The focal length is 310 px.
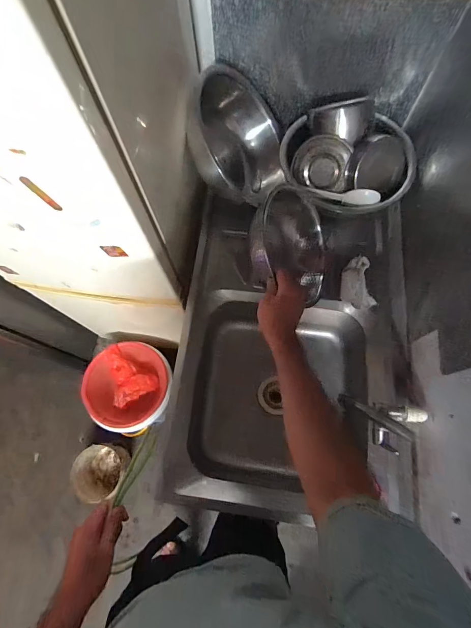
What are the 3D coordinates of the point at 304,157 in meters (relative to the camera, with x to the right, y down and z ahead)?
(0.177, -0.401, 0.801)

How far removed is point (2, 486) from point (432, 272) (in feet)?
6.41

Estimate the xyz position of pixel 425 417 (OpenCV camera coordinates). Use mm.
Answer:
(368, 199, 603)

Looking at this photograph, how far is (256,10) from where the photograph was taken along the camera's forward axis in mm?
695

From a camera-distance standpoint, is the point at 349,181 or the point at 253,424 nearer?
the point at 349,181

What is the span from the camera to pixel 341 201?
807 mm

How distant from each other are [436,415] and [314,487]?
0.33 meters

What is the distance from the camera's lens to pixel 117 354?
3.980 ft

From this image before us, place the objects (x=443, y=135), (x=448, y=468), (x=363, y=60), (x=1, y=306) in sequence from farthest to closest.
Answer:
1. (x=1, y=306)
2. (x=363, y=60)
3. (x=443, y=135)
4. (x=448, y=468)

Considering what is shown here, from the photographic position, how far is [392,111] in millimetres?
888

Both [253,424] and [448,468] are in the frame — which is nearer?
[448,468]

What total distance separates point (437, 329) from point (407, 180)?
16.22 inches

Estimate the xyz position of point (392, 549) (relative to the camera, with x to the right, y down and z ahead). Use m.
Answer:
(0.146, 0.219, 0.290)

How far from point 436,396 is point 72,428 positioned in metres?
1.51

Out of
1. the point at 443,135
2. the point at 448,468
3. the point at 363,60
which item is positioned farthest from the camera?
the point at 363,60

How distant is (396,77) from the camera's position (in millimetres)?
799

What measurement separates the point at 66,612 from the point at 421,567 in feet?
1.42

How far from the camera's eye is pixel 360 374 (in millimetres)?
794

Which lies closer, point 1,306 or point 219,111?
point 219,111

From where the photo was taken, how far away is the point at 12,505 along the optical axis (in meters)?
1.46

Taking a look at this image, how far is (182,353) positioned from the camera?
30.08 inches

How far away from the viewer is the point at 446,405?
571mm

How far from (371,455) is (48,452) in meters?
1.49
